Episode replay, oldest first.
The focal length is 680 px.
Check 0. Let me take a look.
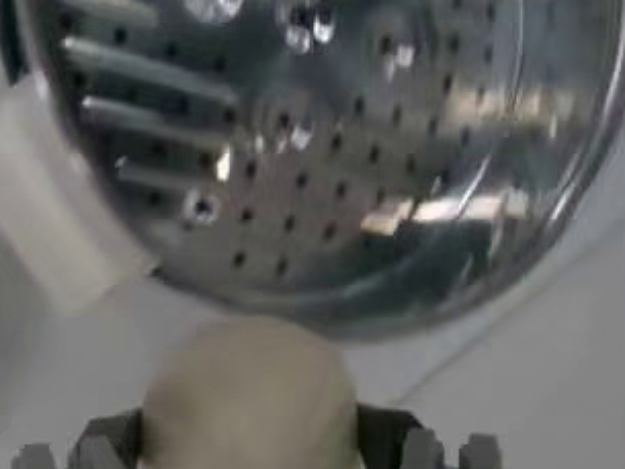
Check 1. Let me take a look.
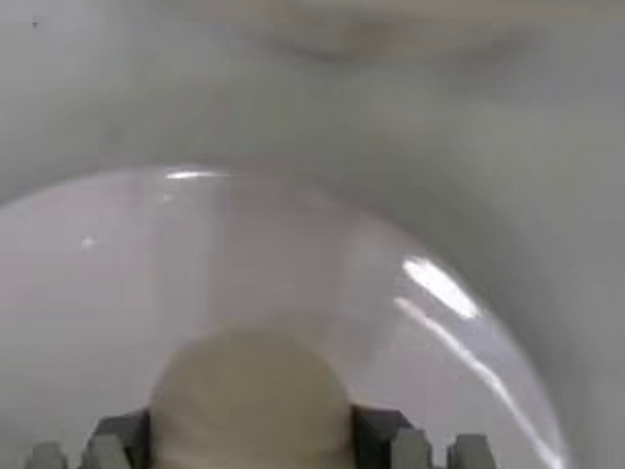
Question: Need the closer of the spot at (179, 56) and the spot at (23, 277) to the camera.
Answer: The spot at (23, 277).

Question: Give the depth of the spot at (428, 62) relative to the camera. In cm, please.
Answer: Around 31.5 cm.

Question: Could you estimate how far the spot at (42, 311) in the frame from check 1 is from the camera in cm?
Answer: Around 25.7 cm.

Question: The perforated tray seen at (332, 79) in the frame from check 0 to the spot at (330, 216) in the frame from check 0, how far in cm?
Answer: Around 7.1 cm.

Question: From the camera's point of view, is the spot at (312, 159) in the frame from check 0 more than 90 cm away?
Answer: No.

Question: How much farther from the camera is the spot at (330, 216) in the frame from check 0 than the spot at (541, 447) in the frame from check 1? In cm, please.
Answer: 9.2 cm.

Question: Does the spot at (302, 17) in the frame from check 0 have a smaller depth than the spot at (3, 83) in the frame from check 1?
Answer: No.

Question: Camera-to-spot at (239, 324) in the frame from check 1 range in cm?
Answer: Around 27.5 cm.

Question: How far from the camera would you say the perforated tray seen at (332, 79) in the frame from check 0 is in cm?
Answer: Around 36.2 cm.

